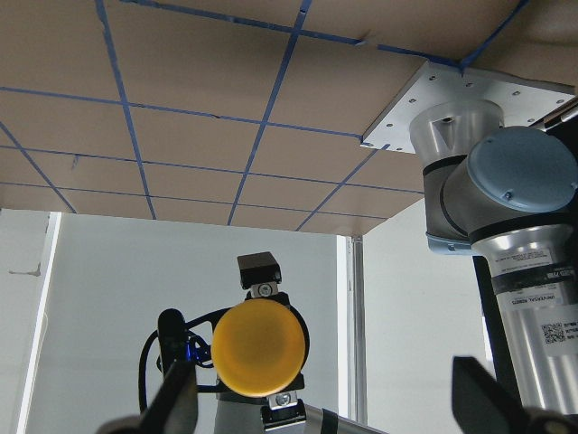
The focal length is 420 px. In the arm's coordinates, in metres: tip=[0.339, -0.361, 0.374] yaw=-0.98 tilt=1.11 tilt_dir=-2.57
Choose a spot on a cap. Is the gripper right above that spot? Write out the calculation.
Cap: at (257, 347)
Going straight down, the gripper lands: above the image
Gap right in the image ≈ -0.027 m
Gap up in the image ≈ -0.020 m
Image right, in the arm's axes = (cos(yaw), sin(yaw)) = (cos(-0.98), sin(-0.98)) = (0.557, -0.830)
Image up, in the arm's axes = (-sin(yaw), cos(yaw)) = (0.830, 0.557)
Move = gap right × image right + gap up × image up = -0.027 × (0.557, -0.830) + (-0.020) × (0.830, 0.557) = (-0.032, 0.011) m
Goal = tip + move = (0.339, -0.361) + (-0.032, 0.011) = (0.307, -0.350) m
Length of the move = √((-0.032)² + 0.011²) = 0.034 m
Lined up (within 0.02 m)? 0.034 ≥ 0.02, so no
